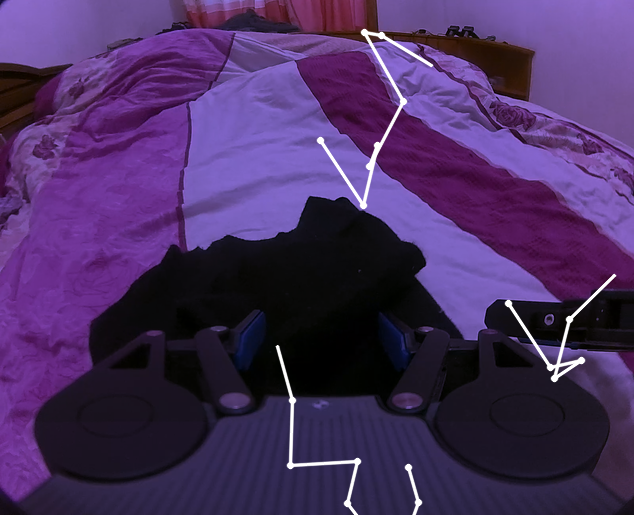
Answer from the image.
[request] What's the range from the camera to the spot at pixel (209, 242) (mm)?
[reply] 320
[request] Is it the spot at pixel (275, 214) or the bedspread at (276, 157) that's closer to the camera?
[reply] spot at pixel (275, 214)
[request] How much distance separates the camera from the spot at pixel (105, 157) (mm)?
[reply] 596
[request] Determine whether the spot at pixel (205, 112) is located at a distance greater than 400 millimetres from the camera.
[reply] Yep
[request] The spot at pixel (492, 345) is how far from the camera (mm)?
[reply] 79
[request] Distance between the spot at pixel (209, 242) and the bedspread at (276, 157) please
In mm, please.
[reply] 213
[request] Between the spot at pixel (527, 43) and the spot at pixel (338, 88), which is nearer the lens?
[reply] spot at pixel (338, 88)
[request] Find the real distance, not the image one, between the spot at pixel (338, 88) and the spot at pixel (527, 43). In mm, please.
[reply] 2141
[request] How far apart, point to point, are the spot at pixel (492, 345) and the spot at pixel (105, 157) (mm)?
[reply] 851
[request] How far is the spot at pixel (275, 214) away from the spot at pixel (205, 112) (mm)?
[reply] 461
